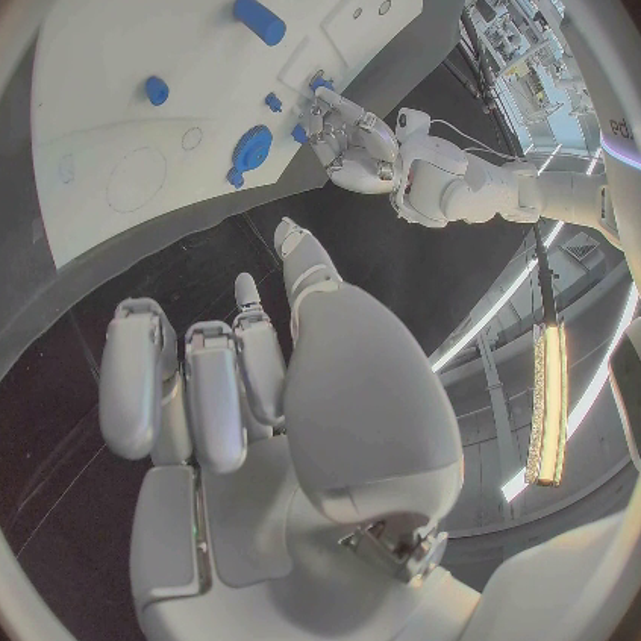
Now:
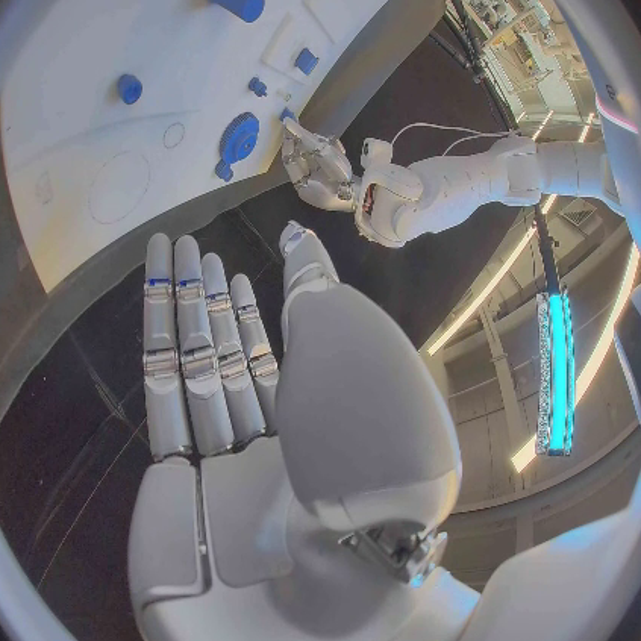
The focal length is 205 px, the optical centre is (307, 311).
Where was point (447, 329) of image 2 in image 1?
[445, 353]
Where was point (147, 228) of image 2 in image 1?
[159, 221]
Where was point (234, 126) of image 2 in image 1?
[248, 137]
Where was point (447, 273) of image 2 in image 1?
[447, 298]
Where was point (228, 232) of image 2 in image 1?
[234, 236]
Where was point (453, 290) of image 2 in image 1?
[452, 315]
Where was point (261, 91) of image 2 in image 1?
[276, 107]
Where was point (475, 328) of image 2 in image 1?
[472, 355]
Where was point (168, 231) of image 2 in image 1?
[178, 227]
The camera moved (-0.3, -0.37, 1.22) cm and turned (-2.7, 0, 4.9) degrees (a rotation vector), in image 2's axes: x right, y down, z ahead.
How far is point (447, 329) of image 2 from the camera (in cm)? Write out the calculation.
Same point in image 1: (445, 353)
Lens distortion: too large to triangulate
Depth: about 200.2 cm
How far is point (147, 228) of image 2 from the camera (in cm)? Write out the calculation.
Same point in image 1: (159, 221)
Lens distortion: too large to triangulate
Depth: about 20.3 cm
